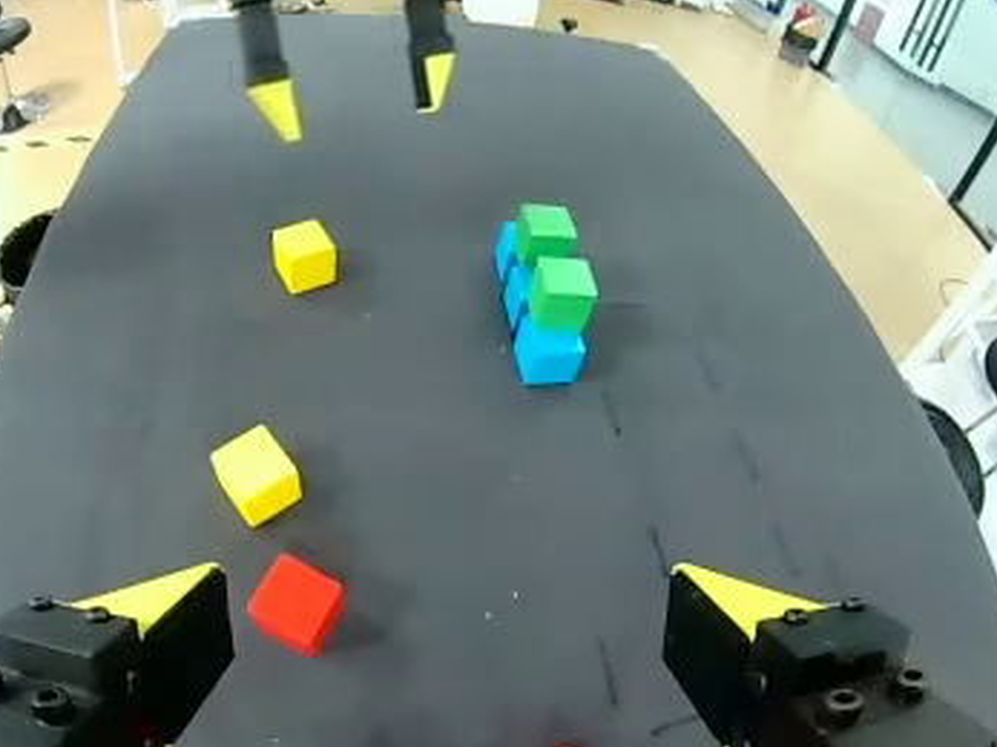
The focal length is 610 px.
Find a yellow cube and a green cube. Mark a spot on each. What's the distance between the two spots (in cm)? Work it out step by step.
Yellow cube: pixel (257, 469), depth ≈ 25.8 cm
Green cube: pixel (561, 297), depth ≈ 32.3 cm
Offset in the image plane ≈ 16.7 cm
Depth offset = 32.3 − 25.8 = 6.5 cm
Distance = √(offset in the image plane² + depth offset²) = √(16.7² + 6.5²) = 17.9 cm
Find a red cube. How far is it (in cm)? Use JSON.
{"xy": [294, 604], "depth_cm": 22.3}
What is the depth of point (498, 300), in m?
0.39
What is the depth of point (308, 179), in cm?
44.8
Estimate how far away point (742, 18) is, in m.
4.01
